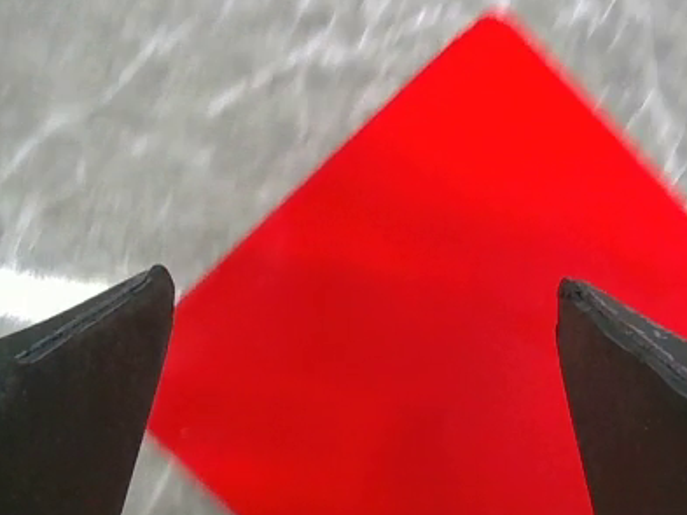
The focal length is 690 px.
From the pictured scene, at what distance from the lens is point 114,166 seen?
1.119 ft

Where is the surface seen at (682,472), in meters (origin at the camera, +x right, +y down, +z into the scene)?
(0.043, 0.027, 0.086)

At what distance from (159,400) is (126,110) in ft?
0.539

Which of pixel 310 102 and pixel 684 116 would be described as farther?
pixel 684 116

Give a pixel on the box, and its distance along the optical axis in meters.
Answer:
(460,346), 0.284 meters

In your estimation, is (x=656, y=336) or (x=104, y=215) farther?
(x=104, y=215)

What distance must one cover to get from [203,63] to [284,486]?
22.1cm

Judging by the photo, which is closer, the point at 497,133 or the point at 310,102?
the point at 497,133

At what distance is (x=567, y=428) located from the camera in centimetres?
28.9

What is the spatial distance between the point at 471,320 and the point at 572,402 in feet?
0.493

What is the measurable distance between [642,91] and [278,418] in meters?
0.324

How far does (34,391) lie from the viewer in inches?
3.82

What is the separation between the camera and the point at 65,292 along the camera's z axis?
32.4cm

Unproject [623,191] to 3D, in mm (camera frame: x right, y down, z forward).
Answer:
(135, -32, 320)

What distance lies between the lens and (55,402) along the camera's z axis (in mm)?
103

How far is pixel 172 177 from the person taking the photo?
13.63 inches

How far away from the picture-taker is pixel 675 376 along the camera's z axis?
90 millimetres

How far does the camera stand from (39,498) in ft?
0.328
